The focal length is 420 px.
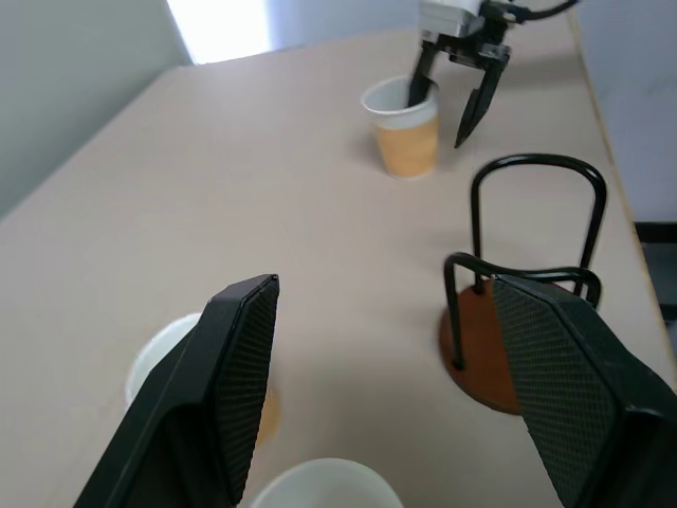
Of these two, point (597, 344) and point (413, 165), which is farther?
point (413, 165)

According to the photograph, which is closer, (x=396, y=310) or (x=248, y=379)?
(x=248, y=379)

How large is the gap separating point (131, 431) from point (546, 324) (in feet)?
0.237

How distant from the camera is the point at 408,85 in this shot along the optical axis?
0.397 meters

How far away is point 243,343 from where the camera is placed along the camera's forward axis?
0.244ft

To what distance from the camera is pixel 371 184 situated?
0.435 m

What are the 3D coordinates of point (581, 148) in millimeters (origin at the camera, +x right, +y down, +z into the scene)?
(232, -104, 393)

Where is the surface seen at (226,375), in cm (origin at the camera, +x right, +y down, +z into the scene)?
(-1.8, 1.9, 6.6)

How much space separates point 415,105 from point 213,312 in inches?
14.04

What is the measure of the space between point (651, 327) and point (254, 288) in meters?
0.292

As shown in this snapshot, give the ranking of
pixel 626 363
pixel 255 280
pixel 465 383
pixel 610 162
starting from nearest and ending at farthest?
pixel 626 363 → pixel 255 280 → pixel 465 383 → pixel 610 162

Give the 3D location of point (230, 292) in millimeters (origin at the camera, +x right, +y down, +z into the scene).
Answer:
(-22, 7, 85)

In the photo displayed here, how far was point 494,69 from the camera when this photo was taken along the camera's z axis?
33.9 centimetres

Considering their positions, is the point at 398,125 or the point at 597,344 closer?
the point at 597,344

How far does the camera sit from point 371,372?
0.297 metres

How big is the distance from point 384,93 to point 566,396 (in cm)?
39.4

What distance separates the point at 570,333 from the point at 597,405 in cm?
1.2

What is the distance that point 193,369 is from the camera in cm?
6.5

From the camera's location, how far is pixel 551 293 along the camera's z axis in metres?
0.083

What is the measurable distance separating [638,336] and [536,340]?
0.808 ft

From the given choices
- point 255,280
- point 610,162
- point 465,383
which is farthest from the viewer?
point 610,162

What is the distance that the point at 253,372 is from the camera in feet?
0.262

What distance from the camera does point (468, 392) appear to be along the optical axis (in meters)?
0.259
